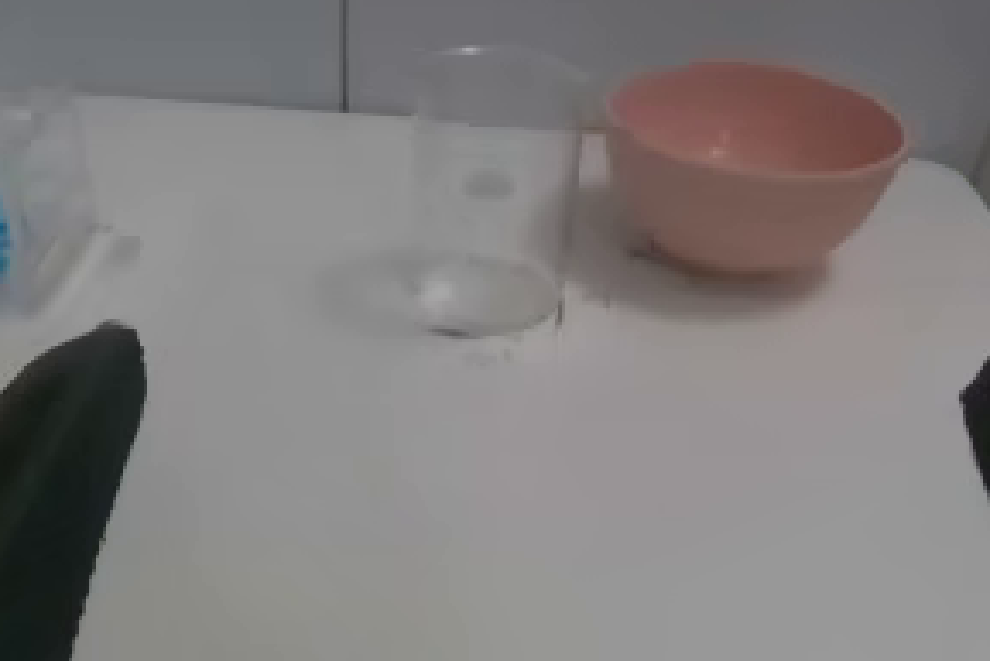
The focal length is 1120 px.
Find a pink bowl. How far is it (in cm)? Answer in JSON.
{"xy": [799, 138], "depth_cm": 59.2}
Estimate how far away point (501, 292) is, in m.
0.507
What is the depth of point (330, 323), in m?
0.505
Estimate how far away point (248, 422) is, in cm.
44.4
